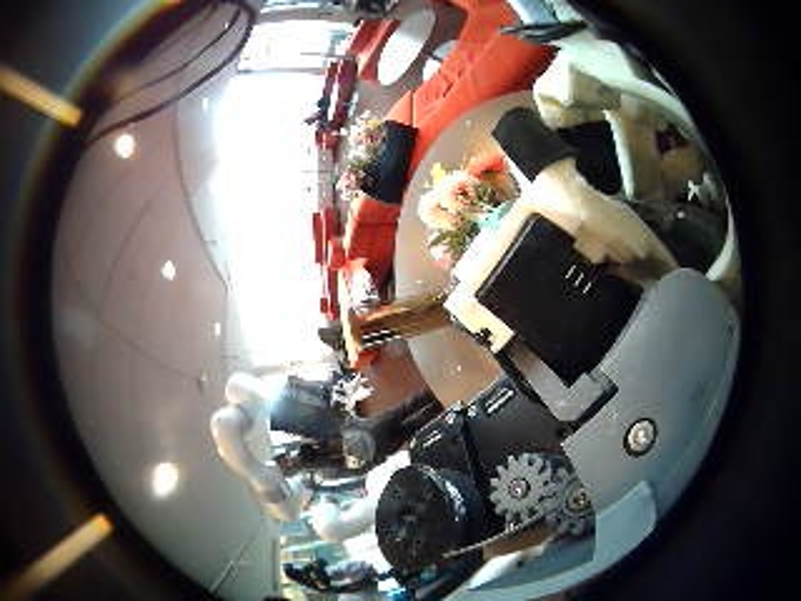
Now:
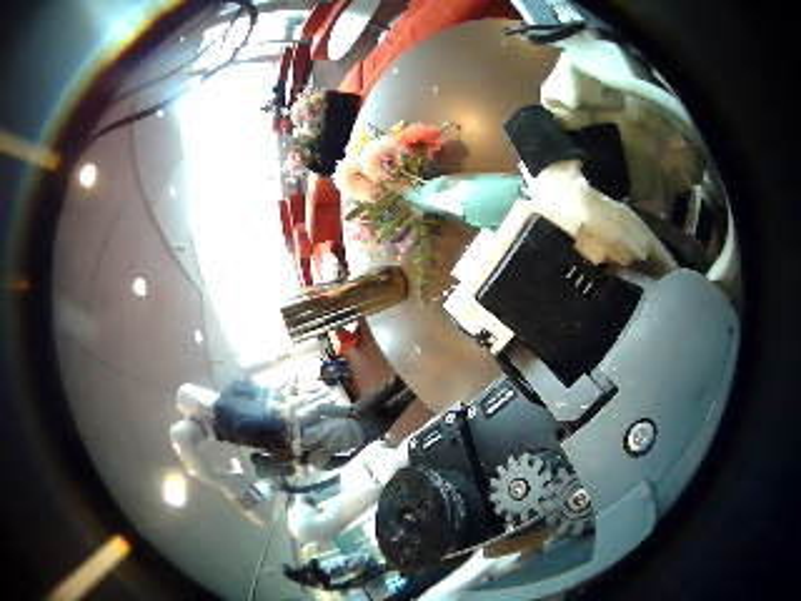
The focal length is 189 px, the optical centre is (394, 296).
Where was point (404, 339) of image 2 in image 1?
[446, 358]
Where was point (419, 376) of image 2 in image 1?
[451, 393]
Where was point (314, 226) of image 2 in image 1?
[352, 242]
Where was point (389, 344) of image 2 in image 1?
[427, 362]
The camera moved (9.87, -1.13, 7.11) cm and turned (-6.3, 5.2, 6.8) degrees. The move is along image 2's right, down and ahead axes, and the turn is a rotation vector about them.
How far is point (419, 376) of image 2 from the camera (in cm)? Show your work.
Match in image 1: (451, 393)
Lens distortion: too large to triangulate
Depth by eye ≈ 52.3 cm
